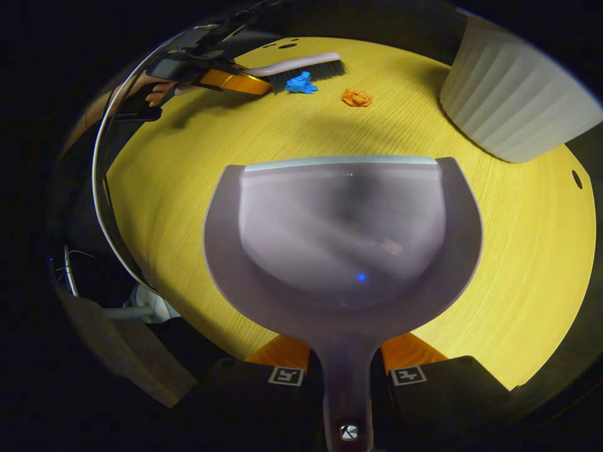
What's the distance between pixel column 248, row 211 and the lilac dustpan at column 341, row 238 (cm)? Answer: Straight line: 8.8 cm.
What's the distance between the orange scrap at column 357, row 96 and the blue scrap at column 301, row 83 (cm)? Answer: Straight line: 9.3 cm.
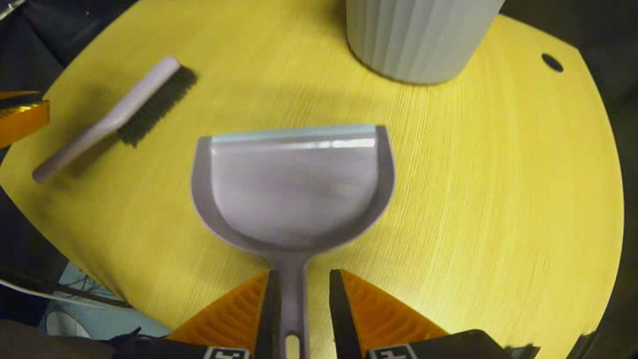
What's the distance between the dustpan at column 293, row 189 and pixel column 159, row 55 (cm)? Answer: Straight line: 38.2 cm.
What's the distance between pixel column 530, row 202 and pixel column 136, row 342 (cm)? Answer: Straight line: 36.2 cm.
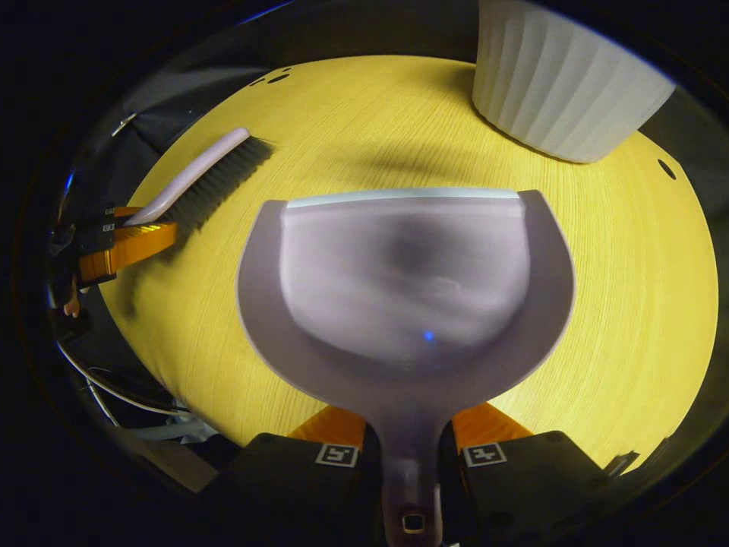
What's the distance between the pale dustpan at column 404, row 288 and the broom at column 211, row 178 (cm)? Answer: Straight line: 24.1 cm.
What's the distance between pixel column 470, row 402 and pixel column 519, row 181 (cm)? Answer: Straight line: 19.9 cm.
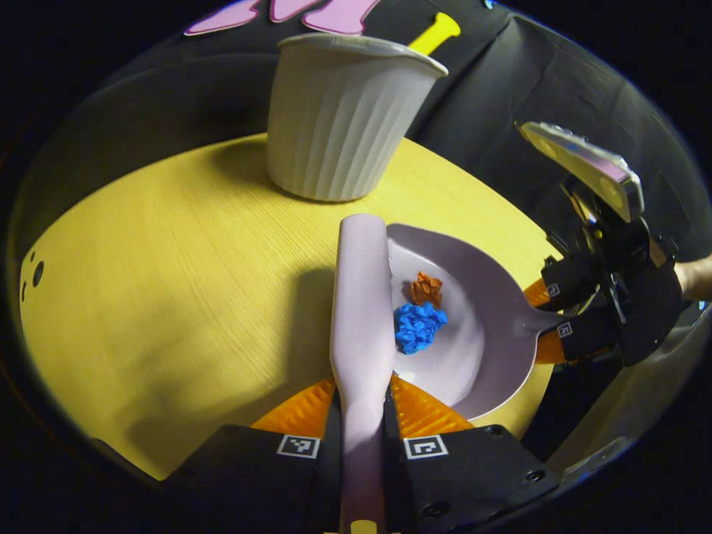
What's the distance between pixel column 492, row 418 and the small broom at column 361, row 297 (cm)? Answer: Straight line: 19.8 cm.
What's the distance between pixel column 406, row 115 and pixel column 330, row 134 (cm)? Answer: Straight line: 9.1 cm.
